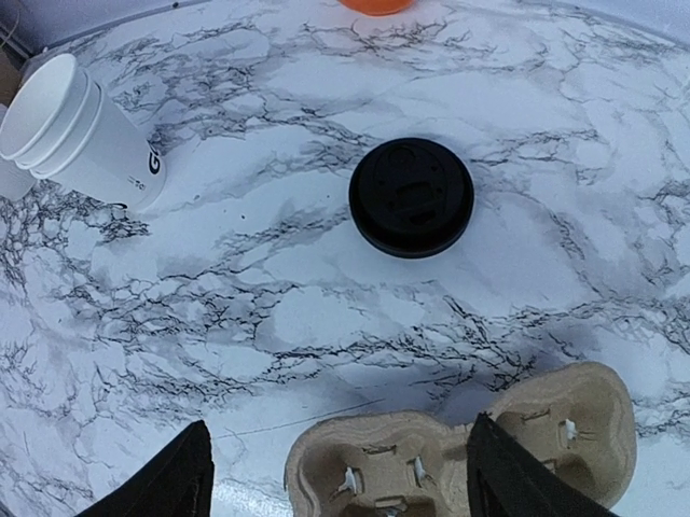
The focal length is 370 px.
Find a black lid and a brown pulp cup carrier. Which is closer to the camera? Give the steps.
Black lid: at (411, 187), depth ≈ 24.6 cm
Brown pulp cup carrier: at (374, 465), depth ≈ 22.3 cm
Depths: 22.3 < 24.6
Answer: brown pulp cup carrier
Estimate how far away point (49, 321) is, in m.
0.309
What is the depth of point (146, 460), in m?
0.252
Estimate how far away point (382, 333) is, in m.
0.248
